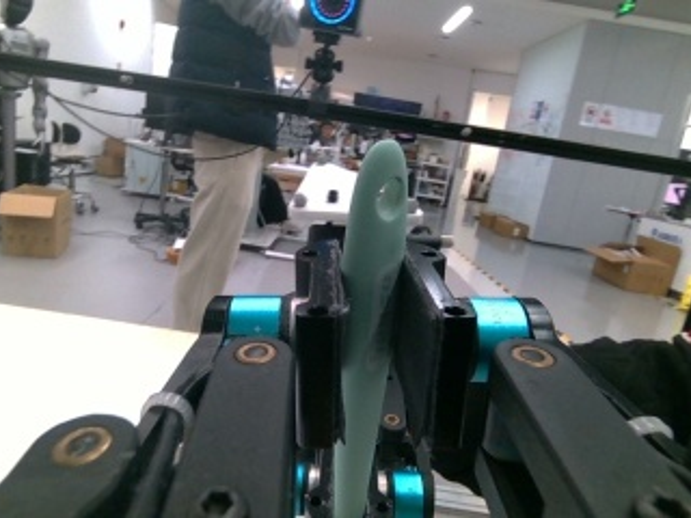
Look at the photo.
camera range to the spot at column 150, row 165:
3.85 m
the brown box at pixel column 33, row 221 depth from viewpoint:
2.47 m
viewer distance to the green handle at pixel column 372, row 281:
0.09 m
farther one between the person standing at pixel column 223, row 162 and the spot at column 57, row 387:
The person standing at pixel column 223, row 162
